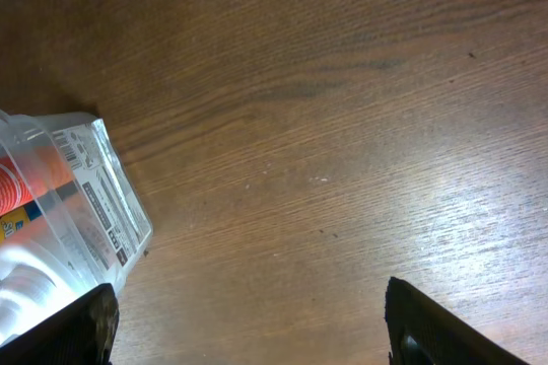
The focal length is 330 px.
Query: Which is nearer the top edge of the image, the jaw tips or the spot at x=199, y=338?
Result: The jaw tips.
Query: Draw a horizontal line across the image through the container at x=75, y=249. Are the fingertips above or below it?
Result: Below.
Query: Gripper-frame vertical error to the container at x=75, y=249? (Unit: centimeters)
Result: 3.2 centimetres down.
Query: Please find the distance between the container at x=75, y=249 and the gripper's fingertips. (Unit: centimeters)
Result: ~11.3 centimetres.
